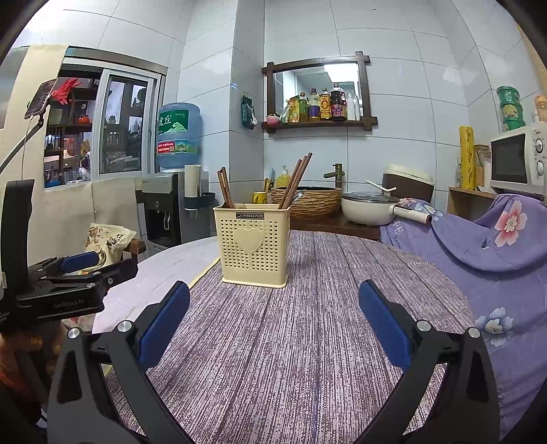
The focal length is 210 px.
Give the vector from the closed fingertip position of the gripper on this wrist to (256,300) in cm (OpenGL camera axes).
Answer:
(-3.0, -10.3, -22.4)

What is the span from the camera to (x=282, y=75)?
1.276m

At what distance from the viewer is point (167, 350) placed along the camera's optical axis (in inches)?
8.42

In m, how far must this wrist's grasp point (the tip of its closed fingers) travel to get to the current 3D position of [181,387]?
0.180

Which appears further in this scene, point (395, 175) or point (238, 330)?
point (395, 175)

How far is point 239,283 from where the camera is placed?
1.342 ft

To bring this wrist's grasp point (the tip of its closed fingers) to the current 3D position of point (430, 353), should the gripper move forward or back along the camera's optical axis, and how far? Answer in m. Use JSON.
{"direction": "back", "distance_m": 0.082}

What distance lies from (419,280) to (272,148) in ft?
4.175

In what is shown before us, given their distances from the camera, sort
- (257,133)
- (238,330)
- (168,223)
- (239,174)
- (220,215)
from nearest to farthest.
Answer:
(238,330), (220,215), (168,223), (239,174), (257,133)

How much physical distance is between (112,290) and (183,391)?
0.307 m

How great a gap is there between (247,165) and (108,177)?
0.875m

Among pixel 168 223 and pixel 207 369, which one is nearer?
pixel 207 369

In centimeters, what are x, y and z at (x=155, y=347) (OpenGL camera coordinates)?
(-4.9, -5.2, -6.5)

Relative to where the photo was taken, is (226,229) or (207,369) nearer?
(207,369)

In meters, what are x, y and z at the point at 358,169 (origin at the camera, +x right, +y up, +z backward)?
(0.528, 0.316, -1.201)

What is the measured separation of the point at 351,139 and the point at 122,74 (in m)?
1.514

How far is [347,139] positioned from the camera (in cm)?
119.2

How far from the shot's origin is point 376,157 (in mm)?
1137

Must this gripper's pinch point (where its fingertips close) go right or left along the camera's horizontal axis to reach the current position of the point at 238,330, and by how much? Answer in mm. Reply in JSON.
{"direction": "left", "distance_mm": 52}

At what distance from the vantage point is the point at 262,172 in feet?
4.769

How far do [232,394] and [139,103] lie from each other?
1.565 meters

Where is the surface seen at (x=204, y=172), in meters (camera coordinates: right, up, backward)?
(-0.408, 0.286, -1.181)

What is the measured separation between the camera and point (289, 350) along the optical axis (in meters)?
0.233

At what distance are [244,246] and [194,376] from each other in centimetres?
24.9

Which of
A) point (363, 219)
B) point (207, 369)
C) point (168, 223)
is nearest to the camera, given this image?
point (207, 369)

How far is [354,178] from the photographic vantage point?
1224mm

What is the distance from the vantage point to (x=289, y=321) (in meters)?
0.293
